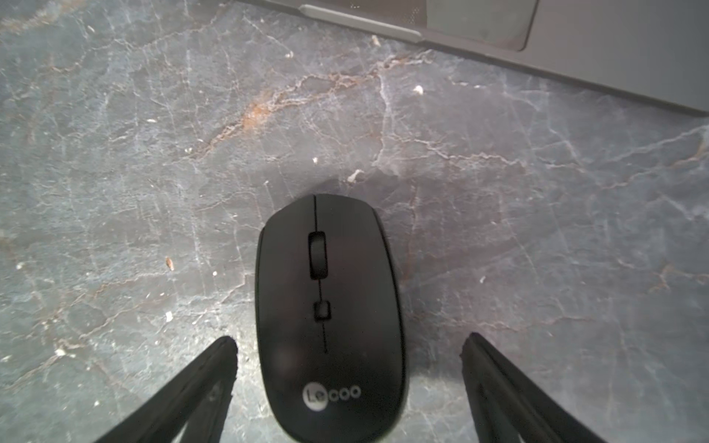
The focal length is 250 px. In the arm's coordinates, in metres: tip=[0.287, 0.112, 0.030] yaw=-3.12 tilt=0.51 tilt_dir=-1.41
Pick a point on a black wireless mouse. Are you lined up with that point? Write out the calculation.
Black wireless mouse: at (328, 314)
Going straight down, the gripper lands at: (350, 356)
Gap right in the picture ≈ -0.008 m
Gap up in the picture ≈ 0.017 m
Picture right, in the arm's axes = (cos(yaw), sin(yaw)) = (cos(-3.12), sin(-3.12)) = (-1.000, -0.022)
Picture up, in the arm's axes = (-sin(yaw), cos(yaw)) = (0.022, -1.000)
Move = gap right × picture right + gap up × picture up = -0.008 × (-1.000, -0.022) + 0.017 × (0.022, -1.000) = (0.008, -0.017) m
New position = tip + move = (0.287, 0.112) + (0.008, -0.017) = (0.295, 0.095) m
Distance to move = √(0.008² + (-0.017)²) = 0.019 m
Lined up (within 0.02 m)? 0.019 < 0.02, so yes
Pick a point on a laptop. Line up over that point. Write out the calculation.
Laptop: at (631, 47)
Going straight down, the gripper lands at: (350, 356)
Gap right in the picture ≈ 0.121 m
Gap up in the picture ≈ 0.120 m
Picture right, in the arm's axes = (cos(yaw), sin(yaw)) = (cos(-3.12), sin(-3.12)) = (-1.000, -0.022)
Picture up, in the arm's axes = (-sin(yaw), cos(yaw)) = (0.022, -1.000)
Move = gap right × picture right + gap up × picture up = 0.121 × (-1.000, -0.022) + 0.120 × (0.022, -1.000) = (-0.118, -0.123) m
New position = tip + move = (0.287, 0.112) + (-0.118, -0.123) = (0.169, -0.011) m
Distance to move = √((-0.118)² + (-0.123)²) = 0.170 m
Lined up before the move (within 0.02 m)? 0.170 ≥ 0.02, so no
